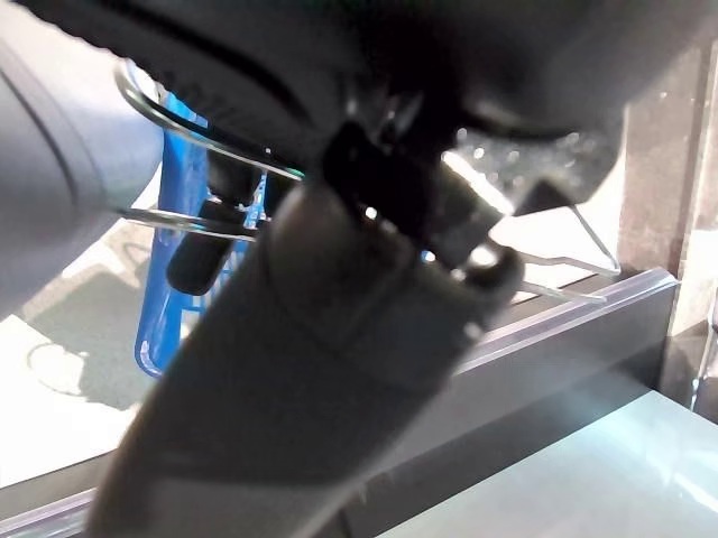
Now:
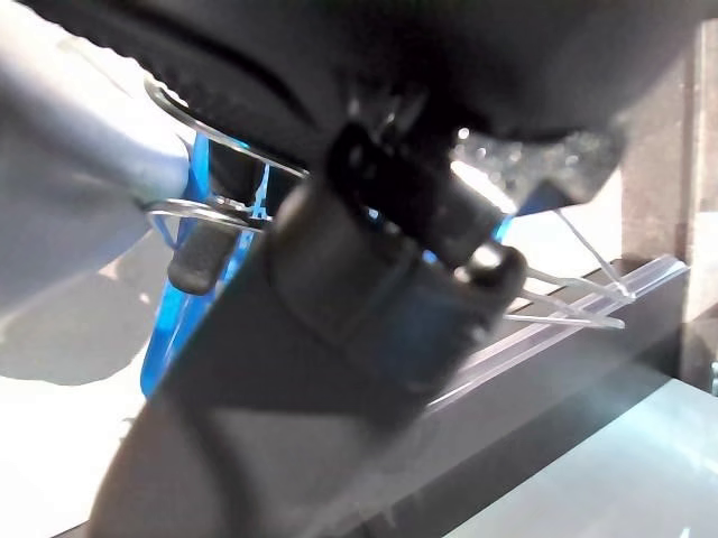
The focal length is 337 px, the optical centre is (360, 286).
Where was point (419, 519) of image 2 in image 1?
[388, 500]
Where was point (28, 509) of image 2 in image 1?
[5, 453]
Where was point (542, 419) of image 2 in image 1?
[519, 415]
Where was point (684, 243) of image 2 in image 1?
[678, 258]
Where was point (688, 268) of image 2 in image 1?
[678, 282]
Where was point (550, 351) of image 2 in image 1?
[533, 349]
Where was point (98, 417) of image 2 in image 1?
[82, 369]
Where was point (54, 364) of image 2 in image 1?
[42, 312]
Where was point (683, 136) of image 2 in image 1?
[688, 150]
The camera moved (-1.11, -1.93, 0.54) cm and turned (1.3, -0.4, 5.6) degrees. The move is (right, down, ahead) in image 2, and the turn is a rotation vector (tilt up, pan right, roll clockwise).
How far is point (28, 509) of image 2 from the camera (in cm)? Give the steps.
Same point in image 1: (5, 453)
Lens distortion: too large to triangulate
Depth by eye ≈ 51.8 cm
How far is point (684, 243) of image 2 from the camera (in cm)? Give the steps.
Same point in image 1: (678, 258)
Lens distortion: small
With the camera's turn undone = (678, 258) rotated by (-1.3, 0.4, -5.6) degrees = (678, 234)
Disparity in y = 234 - 243 = -9 px, too small to triangulate
Depth by eye ≈ 71.2 cm
